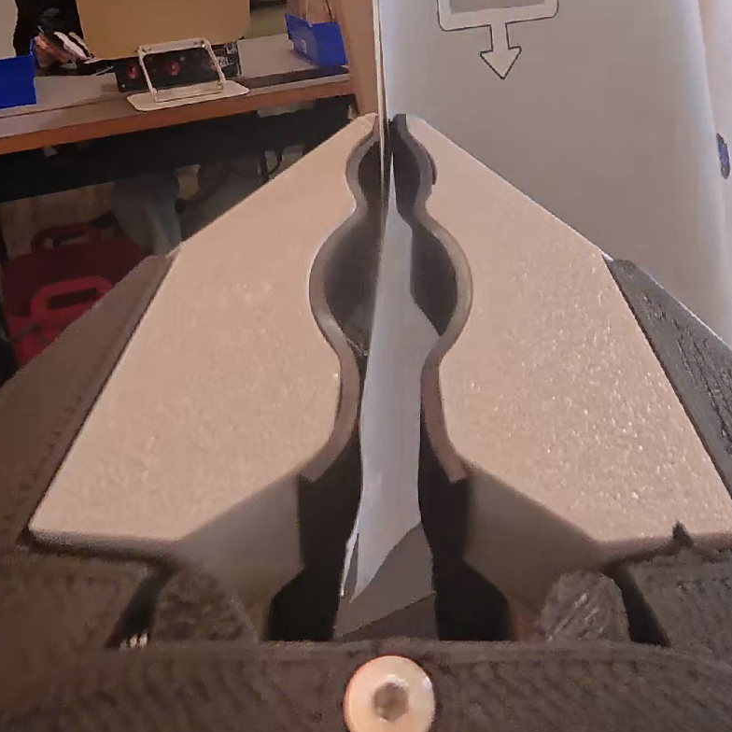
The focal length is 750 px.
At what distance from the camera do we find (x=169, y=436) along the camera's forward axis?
77 millimetres

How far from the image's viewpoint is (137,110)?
1.392 m

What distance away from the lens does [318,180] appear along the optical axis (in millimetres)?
108

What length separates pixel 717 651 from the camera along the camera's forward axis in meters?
0.062

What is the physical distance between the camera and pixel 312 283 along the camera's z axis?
93 millimetres

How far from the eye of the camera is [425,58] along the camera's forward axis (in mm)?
150

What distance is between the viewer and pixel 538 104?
0.168 m

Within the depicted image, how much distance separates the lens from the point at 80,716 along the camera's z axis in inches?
2.25

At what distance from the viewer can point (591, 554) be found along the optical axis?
6.9 cm
